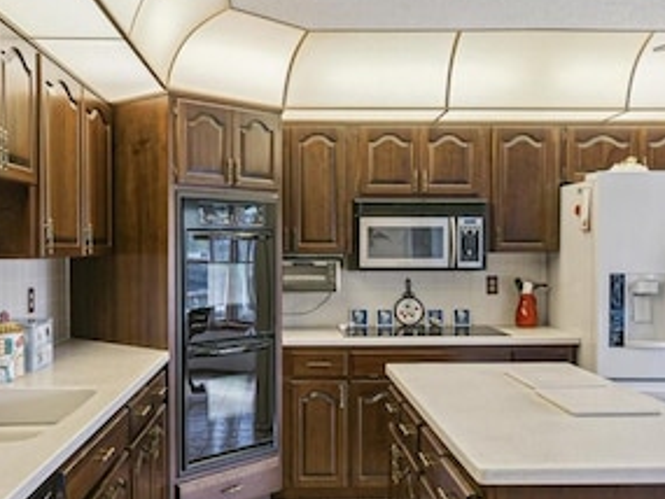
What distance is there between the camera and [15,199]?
2762 millimetres

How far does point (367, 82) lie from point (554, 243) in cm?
152

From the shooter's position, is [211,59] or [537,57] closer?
[211,59]

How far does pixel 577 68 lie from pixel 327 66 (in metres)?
1.45

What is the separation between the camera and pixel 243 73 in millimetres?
4095

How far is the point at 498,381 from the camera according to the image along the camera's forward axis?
2.85 meters

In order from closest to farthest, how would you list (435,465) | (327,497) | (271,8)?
1. (435,465)
2. (271,8)
3. (327,497)

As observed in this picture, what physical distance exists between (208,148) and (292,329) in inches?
57.2

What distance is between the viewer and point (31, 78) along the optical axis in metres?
2.74

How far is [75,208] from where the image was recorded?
3221 millimetres

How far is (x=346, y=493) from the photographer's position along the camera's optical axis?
4.39 m

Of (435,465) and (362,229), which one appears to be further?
(362,229)

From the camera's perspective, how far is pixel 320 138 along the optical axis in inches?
187

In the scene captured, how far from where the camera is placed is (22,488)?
1604 mm

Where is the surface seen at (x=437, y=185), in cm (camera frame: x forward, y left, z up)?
(483, -64, 39)

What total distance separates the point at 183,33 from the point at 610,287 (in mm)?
2568

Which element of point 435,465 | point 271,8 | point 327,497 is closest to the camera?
point 435,465

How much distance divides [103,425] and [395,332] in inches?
103

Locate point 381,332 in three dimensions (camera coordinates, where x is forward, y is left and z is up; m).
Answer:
(4.75, -0.29, -0.51)

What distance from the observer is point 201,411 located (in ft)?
12.7

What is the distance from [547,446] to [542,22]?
8.43 feet

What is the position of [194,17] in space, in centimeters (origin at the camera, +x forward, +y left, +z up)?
(349, 62, 104)
